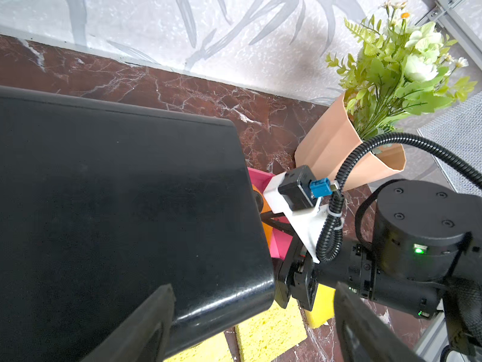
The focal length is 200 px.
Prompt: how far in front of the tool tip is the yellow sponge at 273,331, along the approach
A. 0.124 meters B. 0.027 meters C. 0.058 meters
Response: A

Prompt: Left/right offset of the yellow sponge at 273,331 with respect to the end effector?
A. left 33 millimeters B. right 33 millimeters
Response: B

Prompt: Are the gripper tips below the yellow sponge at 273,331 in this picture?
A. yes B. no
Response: B

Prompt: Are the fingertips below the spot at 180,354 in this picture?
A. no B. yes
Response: A

